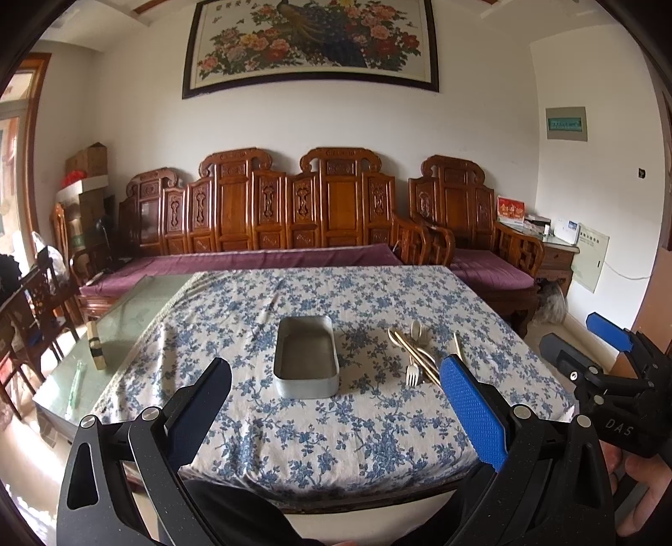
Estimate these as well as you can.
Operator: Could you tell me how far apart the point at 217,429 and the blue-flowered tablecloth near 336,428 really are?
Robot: Looks like 0.209 meters.
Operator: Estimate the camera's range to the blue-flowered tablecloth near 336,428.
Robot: Depth: 0.394 meters.
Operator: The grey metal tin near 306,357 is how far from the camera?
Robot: Approximately 0.559 meters.
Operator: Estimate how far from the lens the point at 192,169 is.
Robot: It's about 1.498 meters away.
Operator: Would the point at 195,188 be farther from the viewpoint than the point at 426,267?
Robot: Yes
